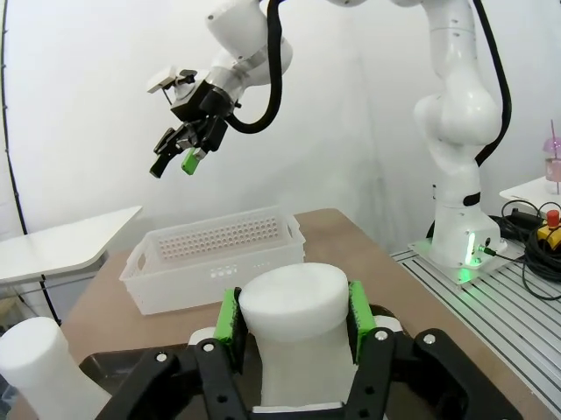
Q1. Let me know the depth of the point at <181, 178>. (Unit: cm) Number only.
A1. 135.6

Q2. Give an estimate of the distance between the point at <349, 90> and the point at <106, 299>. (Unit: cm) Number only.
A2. 126.3

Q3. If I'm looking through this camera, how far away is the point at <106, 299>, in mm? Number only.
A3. 511

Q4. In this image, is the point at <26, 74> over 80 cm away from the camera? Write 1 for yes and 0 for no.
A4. 1

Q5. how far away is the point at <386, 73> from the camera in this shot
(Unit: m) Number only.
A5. 1.324

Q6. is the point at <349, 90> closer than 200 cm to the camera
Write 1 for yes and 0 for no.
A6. 1

